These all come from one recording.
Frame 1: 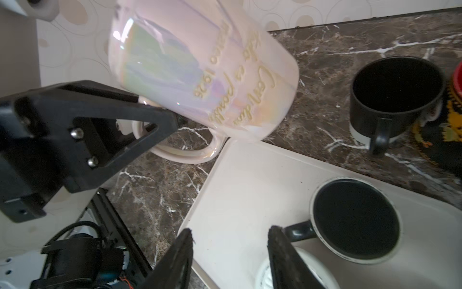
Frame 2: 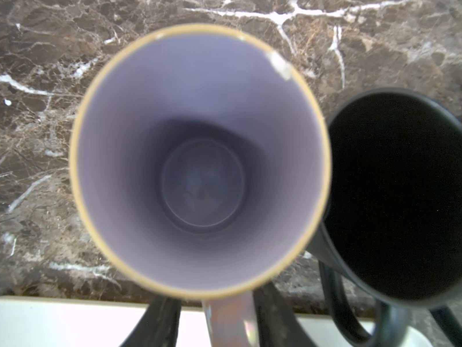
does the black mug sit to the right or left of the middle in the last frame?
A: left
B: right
B
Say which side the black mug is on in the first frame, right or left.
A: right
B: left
A
